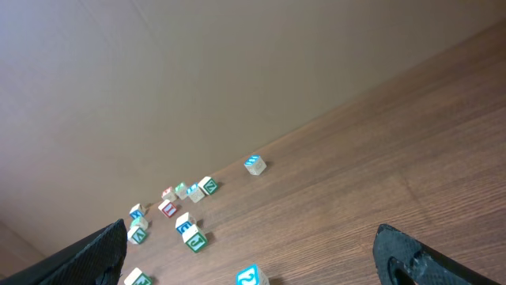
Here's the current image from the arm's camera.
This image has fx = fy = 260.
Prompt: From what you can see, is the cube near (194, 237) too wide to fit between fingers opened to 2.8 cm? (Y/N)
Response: Y

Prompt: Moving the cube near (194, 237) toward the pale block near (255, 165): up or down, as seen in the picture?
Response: up

